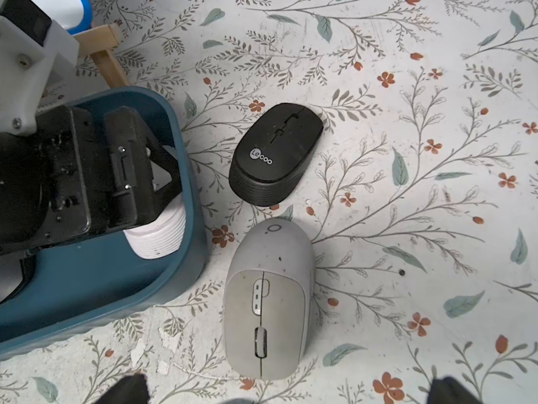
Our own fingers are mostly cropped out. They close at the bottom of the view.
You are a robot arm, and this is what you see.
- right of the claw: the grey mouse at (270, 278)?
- No.
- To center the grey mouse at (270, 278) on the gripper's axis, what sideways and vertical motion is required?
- Left by 0.6 in, down by 2.0 in.
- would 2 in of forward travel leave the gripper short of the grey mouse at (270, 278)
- Yes.
